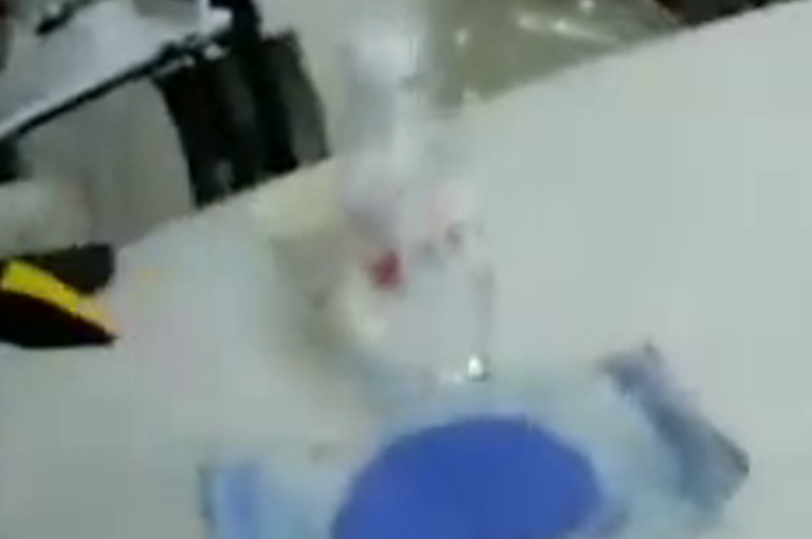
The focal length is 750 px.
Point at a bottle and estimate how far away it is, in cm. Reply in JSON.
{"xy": [421, 288], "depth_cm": 32.4}
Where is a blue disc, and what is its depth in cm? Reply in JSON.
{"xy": [467, 495], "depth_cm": 29.6}
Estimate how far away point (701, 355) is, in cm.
33.6
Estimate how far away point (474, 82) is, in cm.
311.6
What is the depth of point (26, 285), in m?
0.272
